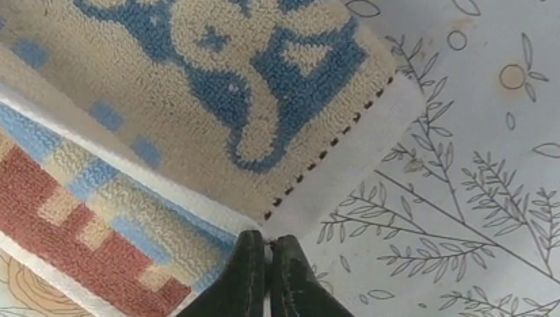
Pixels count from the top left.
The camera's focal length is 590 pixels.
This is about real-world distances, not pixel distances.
Give me the direct distance from the spot at pixel (383, 245) to the spot at pixel (153, 218). Use a full sentence.
The straight-line distance between the spot at pixel (383, 245) and the spot at pixel (153, 218) is 80mm.
The spot at pixel (153, 218) and the spot at pixel (492, 240): which of them is farther from the lens? Use a full sentence.
Given the spot at pixel (153, 218) and the spot at pixel (492, 240), the farther one from the lens is the spot at pixel (492, 240).
Need depth of the spot at pixel (273, 37) from the camera. Use a full sentence.
The distance from the camera to the spot at pixel (273, 37) is 177mm.
Compared to the spot at pixel (171, 218), how much farther from the lens is the spot at pixel (440, 290)? Use a full sentence.
From the camera, the spot at pixel (440, 290) is more distant than the spot at pixel (171, 218) by 33mm.
Work out whether the spot at pixel (383, 245) or the spot at pixel (286, 33) is the more distant one. Use a full sentence.
Looking at the spot at pixel (383, 245) and the spot at pixel (286, 33), the one further back is the spot at pixel (383, 245).
